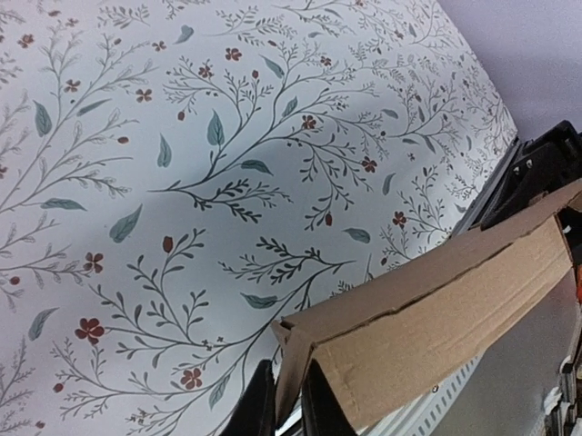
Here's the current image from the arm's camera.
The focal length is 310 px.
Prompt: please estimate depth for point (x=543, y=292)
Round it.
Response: Maybe 13 cm.

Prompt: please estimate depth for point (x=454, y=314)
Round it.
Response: Maybe 12 cm.

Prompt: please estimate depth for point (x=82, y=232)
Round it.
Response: Maybe 18 cm.

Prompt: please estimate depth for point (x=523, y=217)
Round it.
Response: Maybe 16 cm.

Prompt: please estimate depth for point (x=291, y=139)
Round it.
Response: Maybe 26 cm.

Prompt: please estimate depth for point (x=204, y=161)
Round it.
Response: Maybe 23 cm.

